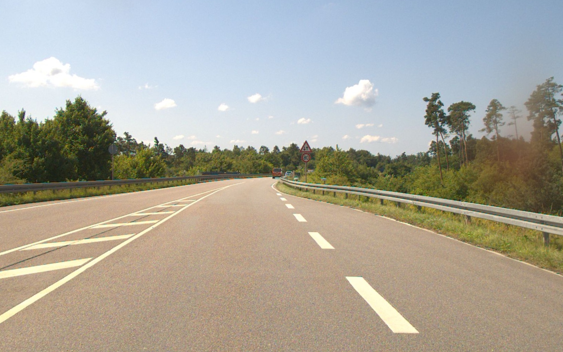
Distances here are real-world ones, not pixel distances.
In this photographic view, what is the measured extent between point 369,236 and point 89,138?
105ft

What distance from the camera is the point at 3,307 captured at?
644cm

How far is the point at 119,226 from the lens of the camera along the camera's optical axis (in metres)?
15.5

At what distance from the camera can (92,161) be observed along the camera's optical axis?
42081 millimetres

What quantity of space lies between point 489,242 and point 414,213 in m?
6.35

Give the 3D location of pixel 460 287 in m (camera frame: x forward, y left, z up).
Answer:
(8.09, -2.37, -1.42)

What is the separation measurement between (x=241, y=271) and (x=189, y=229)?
20.2ft

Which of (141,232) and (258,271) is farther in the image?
(141,232)

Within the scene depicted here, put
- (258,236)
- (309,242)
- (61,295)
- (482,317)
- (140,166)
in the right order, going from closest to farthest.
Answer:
(482,317) < (61,295) < (309,242) < (258,236) < (140,166)

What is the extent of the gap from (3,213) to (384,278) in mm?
13979

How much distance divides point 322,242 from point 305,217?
6.28 meters

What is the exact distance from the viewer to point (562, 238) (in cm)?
1157

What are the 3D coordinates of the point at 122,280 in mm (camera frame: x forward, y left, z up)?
(8068, 2138, -1348)

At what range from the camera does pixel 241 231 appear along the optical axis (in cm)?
1472

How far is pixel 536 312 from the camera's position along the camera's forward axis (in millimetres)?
6751

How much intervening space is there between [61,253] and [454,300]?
6.80 metres

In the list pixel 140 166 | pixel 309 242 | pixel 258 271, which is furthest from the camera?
pixel 140 166

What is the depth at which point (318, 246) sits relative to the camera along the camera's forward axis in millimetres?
11860

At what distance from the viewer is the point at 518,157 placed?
1937 inches

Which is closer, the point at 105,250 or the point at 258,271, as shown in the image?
the point at 258,271

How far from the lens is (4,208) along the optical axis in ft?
67.0

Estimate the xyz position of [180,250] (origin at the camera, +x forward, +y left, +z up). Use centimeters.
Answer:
(1114, 188, -132)

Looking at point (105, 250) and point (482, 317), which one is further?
point (105, 250)
